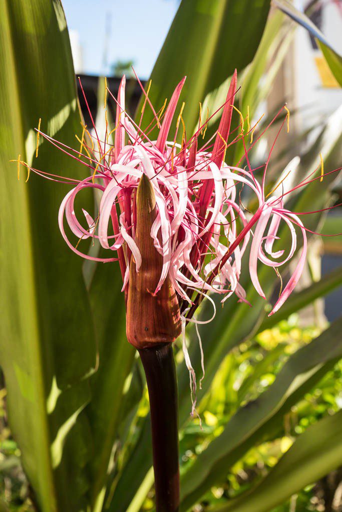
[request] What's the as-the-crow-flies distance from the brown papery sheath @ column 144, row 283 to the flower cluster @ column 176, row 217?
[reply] 4.6 centimeters
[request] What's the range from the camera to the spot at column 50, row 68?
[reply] 48.3 centimeters
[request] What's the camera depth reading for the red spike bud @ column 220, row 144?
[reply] 36.9 centimeters
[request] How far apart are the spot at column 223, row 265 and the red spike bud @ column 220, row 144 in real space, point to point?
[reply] 8.3 centimeters
